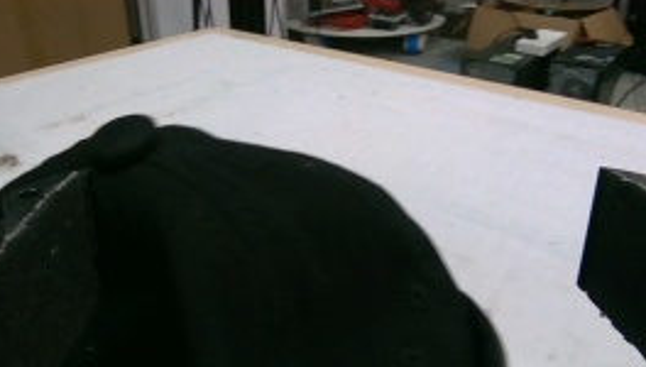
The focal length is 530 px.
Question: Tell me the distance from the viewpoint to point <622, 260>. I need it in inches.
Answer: 3.5 in

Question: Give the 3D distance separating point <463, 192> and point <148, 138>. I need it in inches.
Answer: 9.2 in

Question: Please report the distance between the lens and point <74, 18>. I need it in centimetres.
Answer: 170.0 cm

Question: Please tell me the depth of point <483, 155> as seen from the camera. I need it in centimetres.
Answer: 35.8 cm

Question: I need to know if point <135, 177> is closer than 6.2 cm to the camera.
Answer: no

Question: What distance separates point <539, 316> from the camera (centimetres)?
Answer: 22.5 cm

